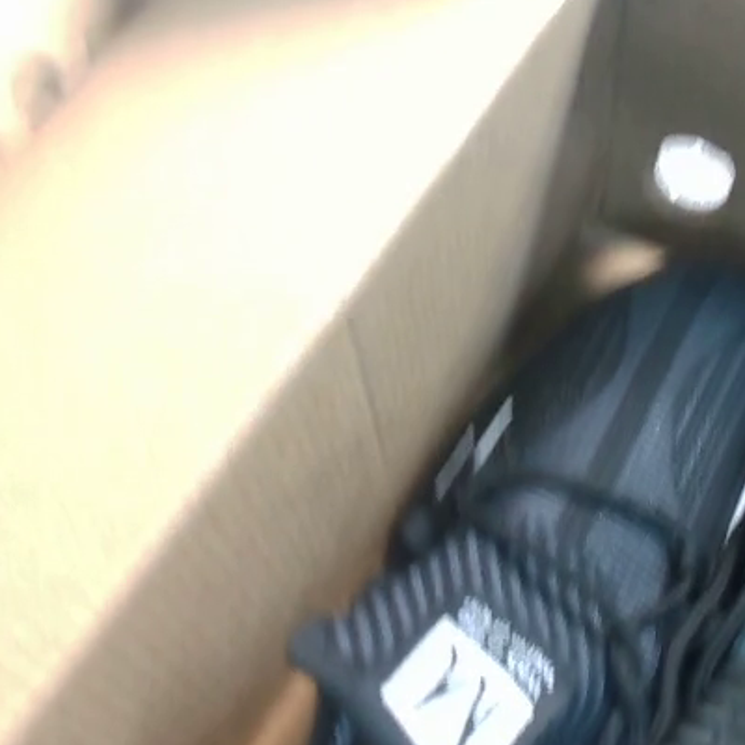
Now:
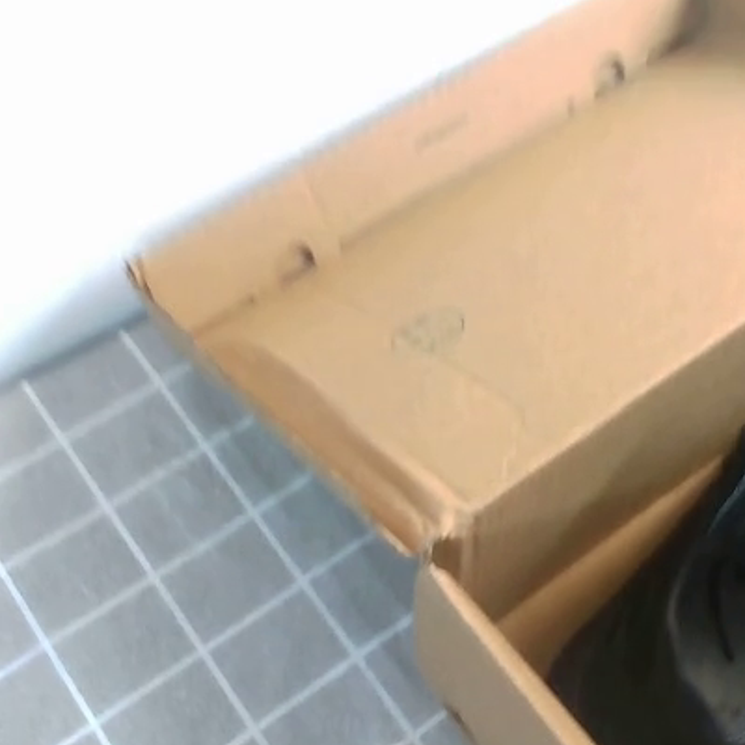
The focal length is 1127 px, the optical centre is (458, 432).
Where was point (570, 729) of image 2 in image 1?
out of view
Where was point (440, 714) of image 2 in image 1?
out of view
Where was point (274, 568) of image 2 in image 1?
out of view
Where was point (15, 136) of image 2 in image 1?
out of view
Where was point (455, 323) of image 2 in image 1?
out of view
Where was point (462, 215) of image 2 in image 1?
out of view
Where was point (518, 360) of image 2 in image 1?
out of view
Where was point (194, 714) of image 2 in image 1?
out of view
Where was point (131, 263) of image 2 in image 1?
out of view
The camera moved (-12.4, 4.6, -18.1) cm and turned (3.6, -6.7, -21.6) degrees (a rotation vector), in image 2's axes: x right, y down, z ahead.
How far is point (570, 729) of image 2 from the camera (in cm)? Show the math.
Match in image 1: out of view, so can't triangulate
Estimated depth ≈ 33.6 cm
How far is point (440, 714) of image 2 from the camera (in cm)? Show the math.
Match in image 1: out of view, so can't triangulate
Estimated depth ≈ 46.2 cm
